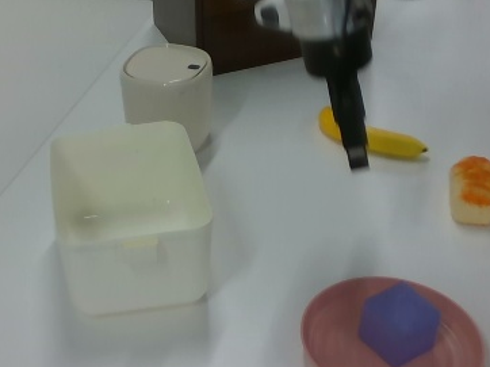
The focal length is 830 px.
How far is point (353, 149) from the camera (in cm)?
94.3
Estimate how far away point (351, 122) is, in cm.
90.4
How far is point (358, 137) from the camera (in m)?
0.92
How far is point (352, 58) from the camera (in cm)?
90.0
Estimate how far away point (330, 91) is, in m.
0.94
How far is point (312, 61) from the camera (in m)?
0.92
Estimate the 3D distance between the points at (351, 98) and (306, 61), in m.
0.07
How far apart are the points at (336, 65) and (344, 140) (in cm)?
8.2
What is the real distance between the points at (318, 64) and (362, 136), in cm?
9.2
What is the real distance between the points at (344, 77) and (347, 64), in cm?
1.6
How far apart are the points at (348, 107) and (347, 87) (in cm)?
3.2
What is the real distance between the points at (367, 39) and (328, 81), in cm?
7.6
